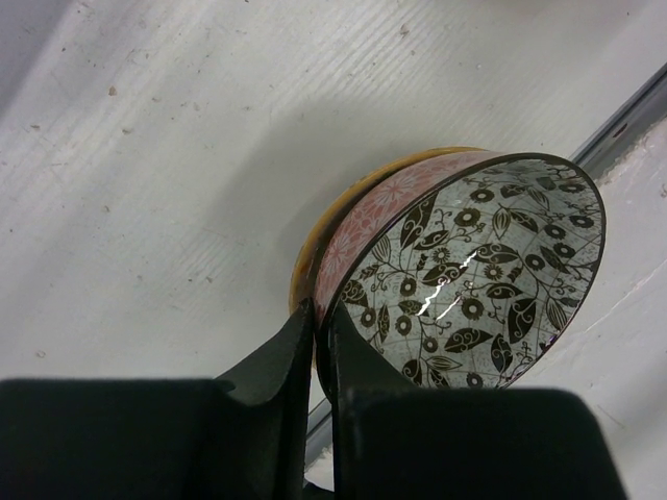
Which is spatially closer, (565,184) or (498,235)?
(565,184)

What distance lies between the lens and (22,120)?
15.2 cm

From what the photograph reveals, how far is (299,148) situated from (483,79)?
0.091 meters

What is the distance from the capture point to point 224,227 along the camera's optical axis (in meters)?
0.189

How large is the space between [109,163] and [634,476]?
518 mm

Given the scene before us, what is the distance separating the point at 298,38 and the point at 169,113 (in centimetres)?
6.0

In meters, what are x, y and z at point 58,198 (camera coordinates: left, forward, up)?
(0.117, 0.167, 0.023)

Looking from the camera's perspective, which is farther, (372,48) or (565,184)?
(372,48)

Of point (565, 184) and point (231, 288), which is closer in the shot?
point (565, 184)

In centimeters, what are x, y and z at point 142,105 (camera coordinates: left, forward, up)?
(7.8, 15.9, 5.8)

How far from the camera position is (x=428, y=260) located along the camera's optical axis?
0.593 feet

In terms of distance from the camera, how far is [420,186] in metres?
0.116

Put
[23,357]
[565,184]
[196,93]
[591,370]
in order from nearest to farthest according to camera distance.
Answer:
[565,184] < [196,93] < [23,357] < [591,370]

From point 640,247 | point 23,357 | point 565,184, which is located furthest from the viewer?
point 640,247

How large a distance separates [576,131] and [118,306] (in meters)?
0.248

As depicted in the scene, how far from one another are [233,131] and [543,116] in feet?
0.496

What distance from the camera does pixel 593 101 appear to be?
205mm

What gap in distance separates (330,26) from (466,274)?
0.120 metres

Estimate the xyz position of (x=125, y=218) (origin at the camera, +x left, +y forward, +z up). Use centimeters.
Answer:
(9.4, 17.7, 1.5)

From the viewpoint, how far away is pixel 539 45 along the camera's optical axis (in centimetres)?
18.5

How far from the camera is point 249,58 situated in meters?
0.160

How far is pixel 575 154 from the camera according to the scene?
0.217 metres

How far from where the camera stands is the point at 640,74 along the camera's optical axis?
0.205 meters
